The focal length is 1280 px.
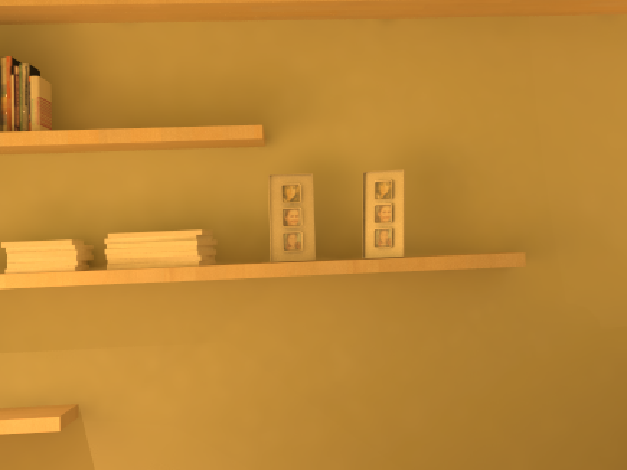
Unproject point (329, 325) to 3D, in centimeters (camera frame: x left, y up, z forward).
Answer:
(-5, -28, 404)

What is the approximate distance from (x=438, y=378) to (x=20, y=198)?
1395mm

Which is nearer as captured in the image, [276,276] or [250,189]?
[276,276]

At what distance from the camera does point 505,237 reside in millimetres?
4044

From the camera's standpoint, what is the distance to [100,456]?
13.2 ft

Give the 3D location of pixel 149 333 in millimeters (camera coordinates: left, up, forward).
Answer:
(493, -297, 4033)

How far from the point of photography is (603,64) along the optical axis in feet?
13.3

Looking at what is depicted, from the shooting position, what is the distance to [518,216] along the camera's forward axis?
13.3 ft

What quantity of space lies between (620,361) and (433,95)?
1040 millimetres

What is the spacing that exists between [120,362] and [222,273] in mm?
517

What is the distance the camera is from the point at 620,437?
404 cm

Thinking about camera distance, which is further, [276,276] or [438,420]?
[438,420]

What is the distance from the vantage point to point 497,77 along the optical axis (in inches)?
159

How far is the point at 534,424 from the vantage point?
404 cm

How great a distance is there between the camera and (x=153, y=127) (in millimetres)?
4039

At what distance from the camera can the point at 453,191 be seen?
4043 millimetres

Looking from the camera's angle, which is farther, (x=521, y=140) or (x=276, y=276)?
(x=521, y=140)

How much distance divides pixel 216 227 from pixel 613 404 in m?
1.37

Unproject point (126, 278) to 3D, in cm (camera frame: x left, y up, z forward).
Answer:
(52, -12, 373)

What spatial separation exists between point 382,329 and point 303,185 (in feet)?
1.74

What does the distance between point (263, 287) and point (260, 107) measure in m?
0.56
